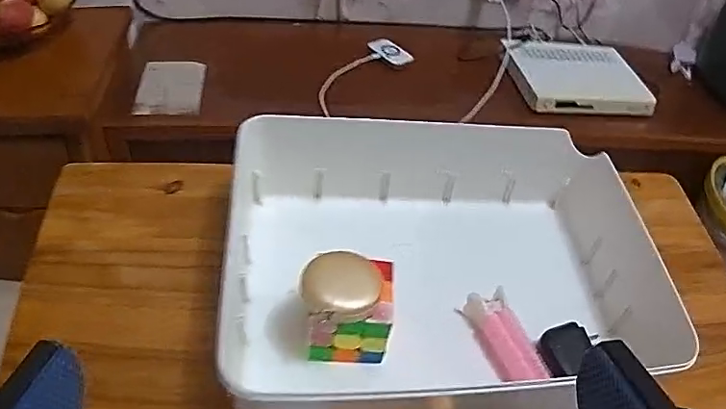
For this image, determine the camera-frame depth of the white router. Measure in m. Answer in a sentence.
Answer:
I'd say 1.173 meters.
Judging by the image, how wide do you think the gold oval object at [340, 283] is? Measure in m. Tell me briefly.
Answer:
Maybe 0.051 meters.
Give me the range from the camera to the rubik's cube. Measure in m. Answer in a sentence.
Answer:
The rubik's cube sits about 0.381 meters away.
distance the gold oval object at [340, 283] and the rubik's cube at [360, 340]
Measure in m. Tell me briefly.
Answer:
Looks like 0.047 meters.
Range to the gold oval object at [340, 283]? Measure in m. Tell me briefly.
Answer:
Roughly 0.365 meters.
